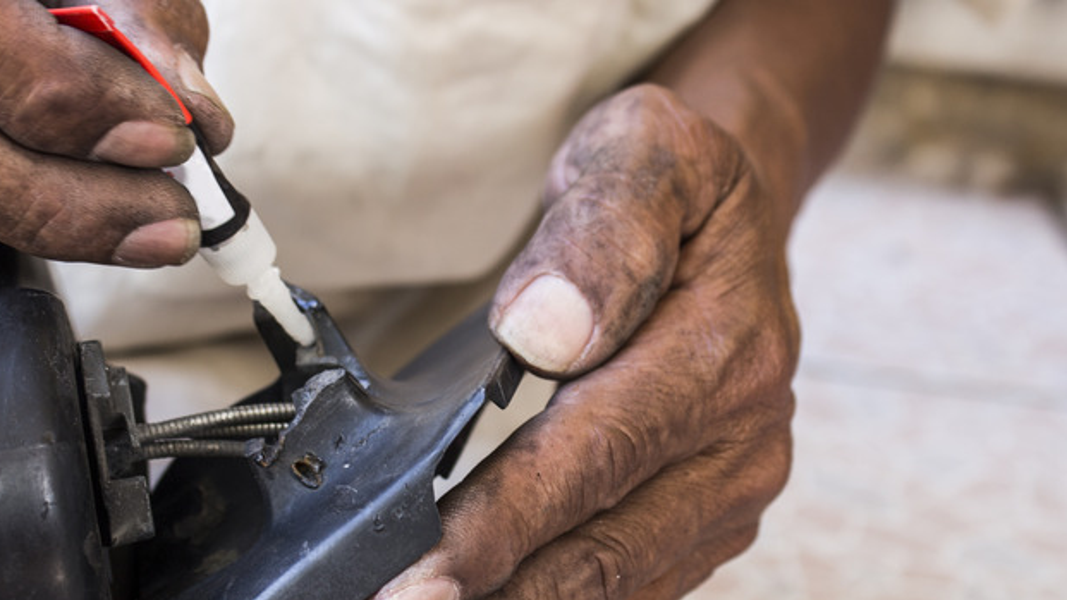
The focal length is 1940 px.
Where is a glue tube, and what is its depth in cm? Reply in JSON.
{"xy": [239, 243], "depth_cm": 42.1}
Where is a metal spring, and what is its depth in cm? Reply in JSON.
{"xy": [217, 420], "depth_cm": 40.9}
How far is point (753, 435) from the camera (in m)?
0.480
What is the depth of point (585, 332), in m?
0.433
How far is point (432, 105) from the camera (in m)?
0.546
